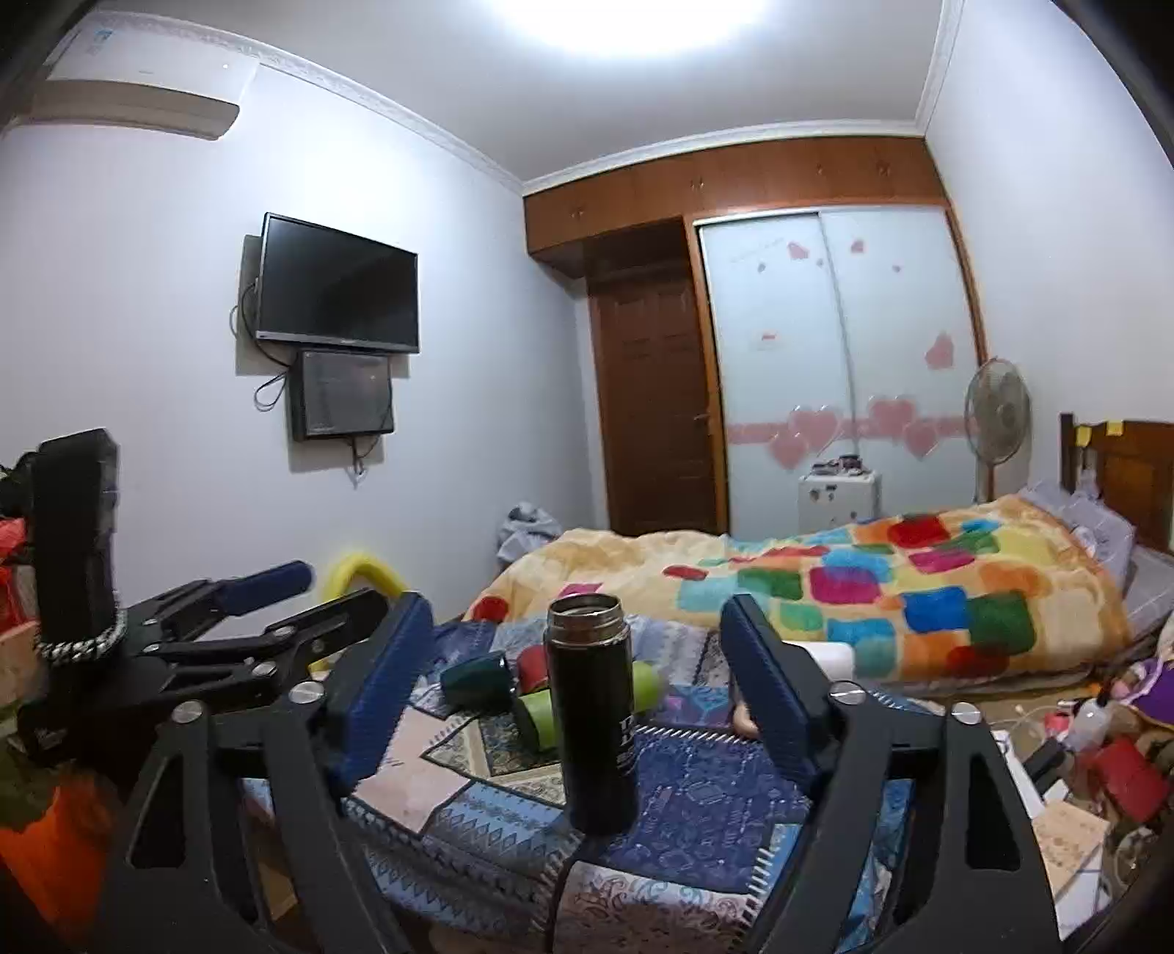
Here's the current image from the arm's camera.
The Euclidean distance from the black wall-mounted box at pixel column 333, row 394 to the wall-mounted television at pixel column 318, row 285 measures 15.2 in.
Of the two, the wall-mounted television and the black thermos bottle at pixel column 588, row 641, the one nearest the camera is the black thermos bottle.
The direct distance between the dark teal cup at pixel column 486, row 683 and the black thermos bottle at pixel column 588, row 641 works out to 11.5 in.
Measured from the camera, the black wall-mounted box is 52.3 in away.
